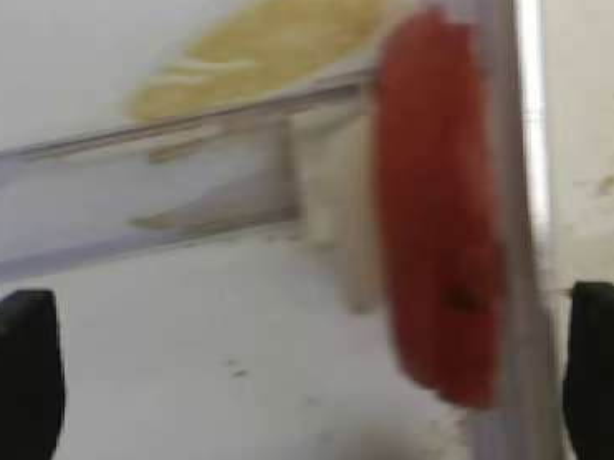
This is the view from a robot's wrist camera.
Estimate depth: point (353, 401). [metres]
Answer: Estimated at 0.238 metres.
Estimate depth: point (555, 33). [metres]
Answer: Estimated at 0.198 metres.
Estimate depth: point (169, 253). [metres]
Answer: Estimated at 0.220 metres.
